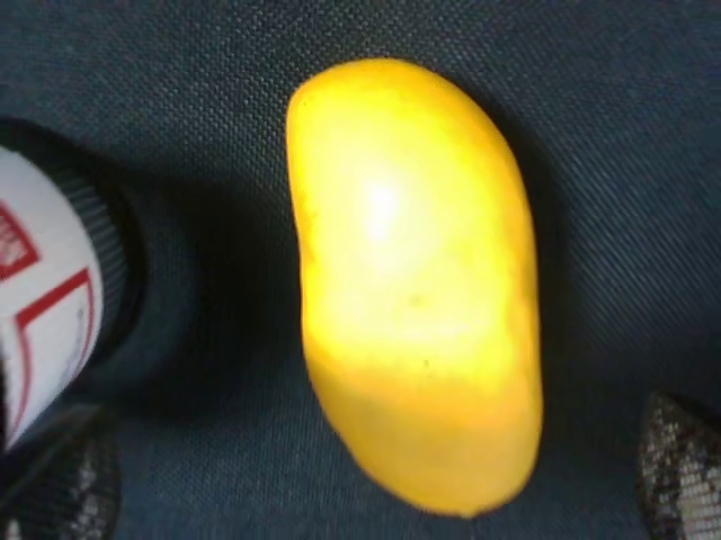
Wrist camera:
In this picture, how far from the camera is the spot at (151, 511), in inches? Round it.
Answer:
4 in.
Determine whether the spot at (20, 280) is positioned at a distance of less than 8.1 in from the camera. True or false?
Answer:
True.
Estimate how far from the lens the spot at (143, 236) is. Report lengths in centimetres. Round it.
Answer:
20 cm.
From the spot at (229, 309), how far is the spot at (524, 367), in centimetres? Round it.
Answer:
9 cm.
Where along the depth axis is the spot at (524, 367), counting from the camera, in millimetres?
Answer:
165 mm.
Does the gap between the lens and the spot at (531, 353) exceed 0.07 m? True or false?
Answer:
True.
